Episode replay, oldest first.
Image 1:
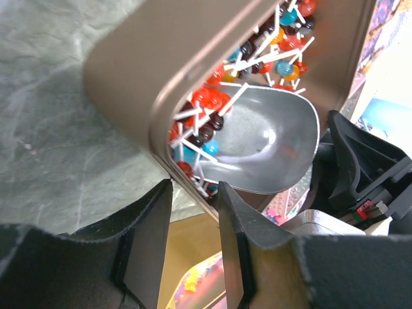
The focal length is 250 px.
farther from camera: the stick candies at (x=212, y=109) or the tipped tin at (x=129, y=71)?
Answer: stick candies
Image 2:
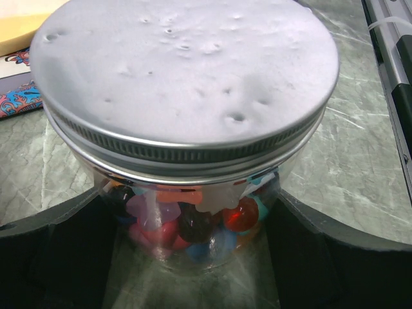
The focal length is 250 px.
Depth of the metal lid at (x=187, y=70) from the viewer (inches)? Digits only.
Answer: 2.4
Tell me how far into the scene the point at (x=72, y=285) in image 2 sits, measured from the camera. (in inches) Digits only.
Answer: 3.5
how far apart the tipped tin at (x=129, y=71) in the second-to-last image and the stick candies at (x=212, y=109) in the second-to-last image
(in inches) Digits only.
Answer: 3.1
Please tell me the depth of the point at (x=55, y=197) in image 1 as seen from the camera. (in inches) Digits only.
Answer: 5.4
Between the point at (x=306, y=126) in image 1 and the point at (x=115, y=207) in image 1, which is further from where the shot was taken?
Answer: point at (x=306, y=126) in image 1
